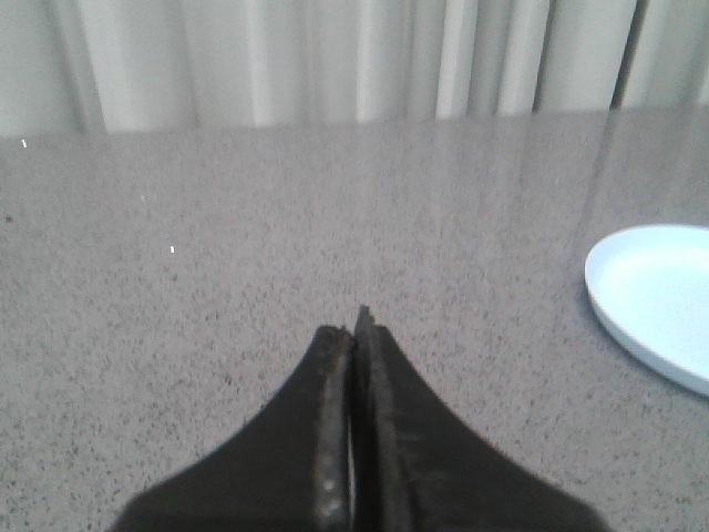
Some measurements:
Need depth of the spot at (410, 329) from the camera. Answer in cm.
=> 36.7 cm or so.
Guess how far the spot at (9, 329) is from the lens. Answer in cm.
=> Maybe 36.8 cm.
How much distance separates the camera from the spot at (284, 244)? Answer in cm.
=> About 46.0 cm from the camera.
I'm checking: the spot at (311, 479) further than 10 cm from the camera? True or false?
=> false
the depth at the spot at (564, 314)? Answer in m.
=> Roughly 0.382 m.
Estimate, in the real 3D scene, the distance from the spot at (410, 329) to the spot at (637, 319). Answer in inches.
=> Somewhere around 6.2 in.
